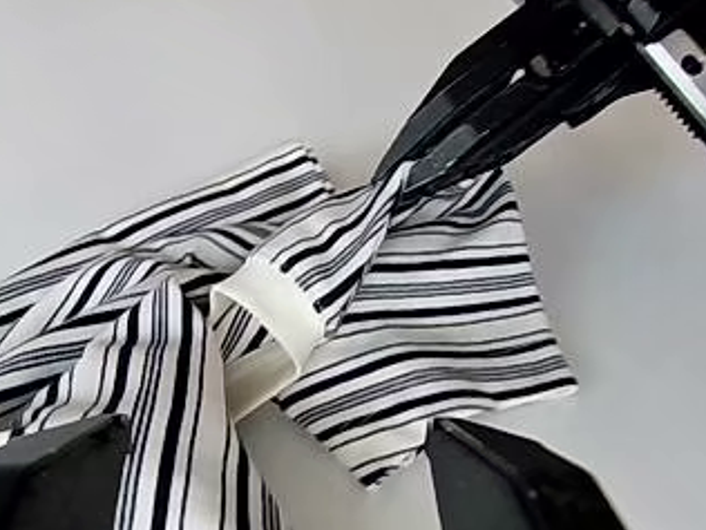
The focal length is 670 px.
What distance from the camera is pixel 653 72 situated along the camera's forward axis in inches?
9.27

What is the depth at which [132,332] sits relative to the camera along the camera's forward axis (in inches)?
8.89

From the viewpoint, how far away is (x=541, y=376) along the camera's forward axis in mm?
253

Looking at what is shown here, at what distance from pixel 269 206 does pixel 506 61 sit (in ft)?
0.427

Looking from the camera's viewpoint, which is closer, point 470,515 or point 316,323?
point 470,515

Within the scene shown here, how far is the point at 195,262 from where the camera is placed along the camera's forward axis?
284 millimetres

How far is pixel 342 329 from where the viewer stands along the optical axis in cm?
26.0

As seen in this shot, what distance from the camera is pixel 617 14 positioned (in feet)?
0.773

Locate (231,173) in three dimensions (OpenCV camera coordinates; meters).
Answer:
(-0.066, -0.048, 0.376)

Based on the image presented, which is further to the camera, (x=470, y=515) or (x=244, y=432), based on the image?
(x=244, y=432)

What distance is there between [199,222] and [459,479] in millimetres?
258

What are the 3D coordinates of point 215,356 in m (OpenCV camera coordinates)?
(-0.045, 0.030, 0.219)

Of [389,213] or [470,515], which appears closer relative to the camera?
[470,515]

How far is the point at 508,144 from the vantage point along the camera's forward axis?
9.91 inches

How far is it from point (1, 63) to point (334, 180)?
0.290m

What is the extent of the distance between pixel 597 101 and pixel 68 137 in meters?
0.302

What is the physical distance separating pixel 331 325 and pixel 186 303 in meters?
0.054

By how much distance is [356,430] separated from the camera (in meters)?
0.233

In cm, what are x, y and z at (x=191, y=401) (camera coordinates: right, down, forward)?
(-5.0, 4.1, 20.0)

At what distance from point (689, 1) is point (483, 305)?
11.2 centimetres

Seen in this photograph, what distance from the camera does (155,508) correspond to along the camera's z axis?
17.4 cm
